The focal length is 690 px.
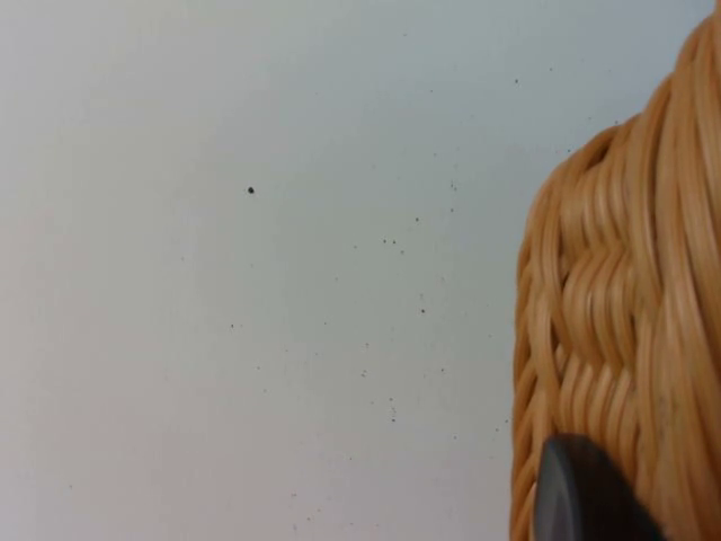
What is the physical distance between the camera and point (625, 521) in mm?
89

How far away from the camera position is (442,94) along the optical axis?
0.335 m

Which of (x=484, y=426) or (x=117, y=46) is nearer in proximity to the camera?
(x=117, y=46)

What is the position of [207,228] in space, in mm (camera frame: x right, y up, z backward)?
(-60, 21, -265)

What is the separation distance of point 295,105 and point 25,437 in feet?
0.539

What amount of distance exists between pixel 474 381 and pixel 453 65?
0.155 meters

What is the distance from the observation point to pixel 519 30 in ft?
1.218

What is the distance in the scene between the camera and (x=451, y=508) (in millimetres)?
293

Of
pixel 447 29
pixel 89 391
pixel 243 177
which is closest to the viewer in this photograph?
pixel 89 391

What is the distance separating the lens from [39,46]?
0.815ft

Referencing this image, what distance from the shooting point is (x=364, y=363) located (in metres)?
0.286

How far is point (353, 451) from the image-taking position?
27.7 cm

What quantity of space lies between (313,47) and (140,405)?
16.8cm

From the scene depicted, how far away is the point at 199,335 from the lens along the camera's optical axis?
0.256 metres

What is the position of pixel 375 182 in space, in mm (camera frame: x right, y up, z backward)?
(5, 45, -306)

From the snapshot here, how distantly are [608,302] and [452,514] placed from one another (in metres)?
0.218

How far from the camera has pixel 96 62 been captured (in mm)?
257

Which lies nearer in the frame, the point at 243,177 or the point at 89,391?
the point at 89,391

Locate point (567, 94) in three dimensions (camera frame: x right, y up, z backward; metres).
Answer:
(0.111, 0.103, -0.380)

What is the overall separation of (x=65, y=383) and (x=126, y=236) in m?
0.055

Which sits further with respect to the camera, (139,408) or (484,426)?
(484,426)

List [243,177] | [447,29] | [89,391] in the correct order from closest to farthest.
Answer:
[89,391], [243,177], [447,29]

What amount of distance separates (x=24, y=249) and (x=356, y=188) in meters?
0.132
